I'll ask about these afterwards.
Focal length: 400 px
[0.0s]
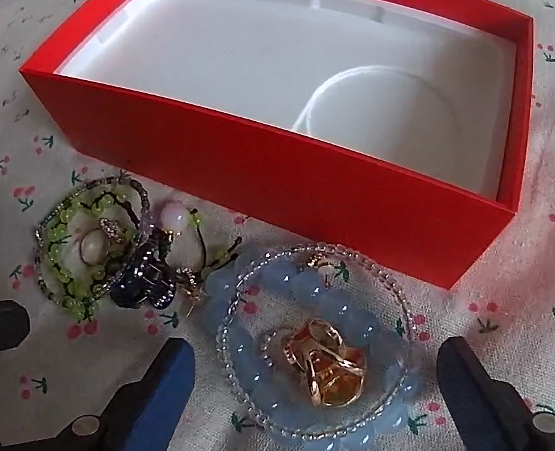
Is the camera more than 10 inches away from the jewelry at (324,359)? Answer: no
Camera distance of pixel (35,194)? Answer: around 6.8 inches
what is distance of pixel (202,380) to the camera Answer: around 5.1 inches
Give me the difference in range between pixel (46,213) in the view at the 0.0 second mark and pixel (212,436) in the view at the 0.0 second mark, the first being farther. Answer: around 2.0 inches
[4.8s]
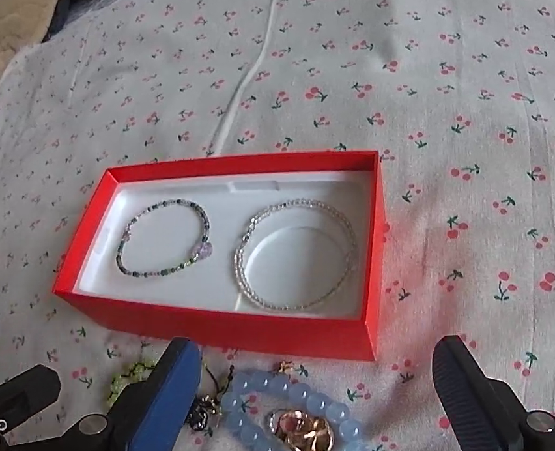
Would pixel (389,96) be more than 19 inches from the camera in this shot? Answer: no
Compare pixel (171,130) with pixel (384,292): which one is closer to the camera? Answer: pixel (384,292)
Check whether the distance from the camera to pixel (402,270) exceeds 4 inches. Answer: yes
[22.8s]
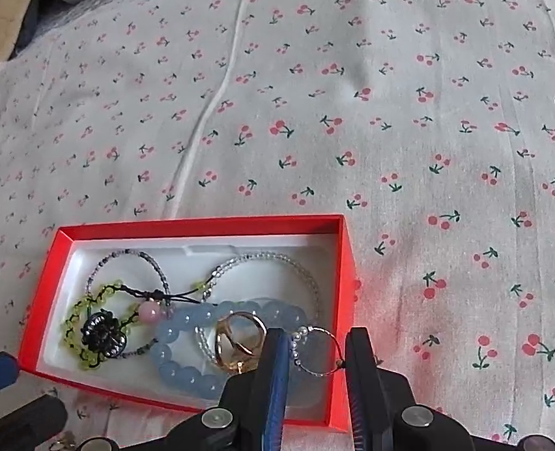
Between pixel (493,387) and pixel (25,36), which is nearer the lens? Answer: pixel (493,387)
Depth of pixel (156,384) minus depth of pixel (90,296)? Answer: around -1.4 inches
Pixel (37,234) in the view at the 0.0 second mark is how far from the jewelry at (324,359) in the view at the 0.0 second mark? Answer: around 5.5 inches
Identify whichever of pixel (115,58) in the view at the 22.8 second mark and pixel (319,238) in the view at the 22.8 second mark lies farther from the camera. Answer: pixel (115,58) in the view at the 22.8 second mark
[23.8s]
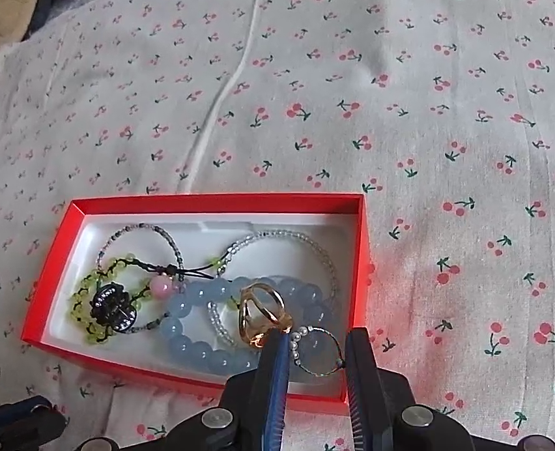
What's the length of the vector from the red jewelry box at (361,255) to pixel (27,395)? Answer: around 10.0 inches
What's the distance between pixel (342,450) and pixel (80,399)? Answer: around 6.6 inches
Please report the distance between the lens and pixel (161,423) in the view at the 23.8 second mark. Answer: around 7.9 inches
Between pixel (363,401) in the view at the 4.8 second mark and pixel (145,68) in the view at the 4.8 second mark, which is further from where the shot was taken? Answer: pixel (145,68) in the view at the 4.8 second mark
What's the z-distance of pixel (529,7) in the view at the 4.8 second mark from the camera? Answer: around 11.2 inches
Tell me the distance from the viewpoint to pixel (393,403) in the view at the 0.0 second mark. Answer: around 4.5 inches
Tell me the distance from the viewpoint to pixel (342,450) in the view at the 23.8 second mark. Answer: around 6.7 inches
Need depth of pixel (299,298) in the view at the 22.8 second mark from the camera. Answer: around 7.4 inches
